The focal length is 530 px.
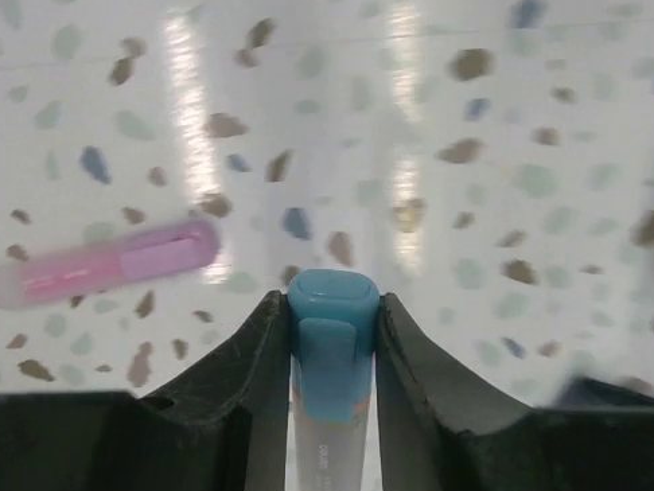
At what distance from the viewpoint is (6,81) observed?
0.809 ft

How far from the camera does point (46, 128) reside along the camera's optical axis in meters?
0.25

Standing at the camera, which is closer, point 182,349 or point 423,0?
point 423,0

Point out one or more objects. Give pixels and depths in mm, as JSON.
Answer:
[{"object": "short blue marker", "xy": [331, 393], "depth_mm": 141}]

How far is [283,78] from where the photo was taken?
0.25 m

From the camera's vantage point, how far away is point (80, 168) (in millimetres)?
261

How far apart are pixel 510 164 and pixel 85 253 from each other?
0.725 ft

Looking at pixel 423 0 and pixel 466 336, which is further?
pixel 466 336

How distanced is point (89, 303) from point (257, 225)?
103 mm

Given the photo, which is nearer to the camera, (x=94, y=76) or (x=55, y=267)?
(x=94, y=76)

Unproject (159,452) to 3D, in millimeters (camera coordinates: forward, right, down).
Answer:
(46, -15, 18)

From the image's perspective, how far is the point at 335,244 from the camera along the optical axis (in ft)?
0.90

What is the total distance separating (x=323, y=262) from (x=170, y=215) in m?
0.08

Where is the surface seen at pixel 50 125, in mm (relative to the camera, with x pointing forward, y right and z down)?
(254, -132, -57)

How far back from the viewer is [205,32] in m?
0.24

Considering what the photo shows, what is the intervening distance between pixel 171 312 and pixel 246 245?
0.06 m

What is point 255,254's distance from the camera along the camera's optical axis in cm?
27.7

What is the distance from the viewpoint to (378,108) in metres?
0.25
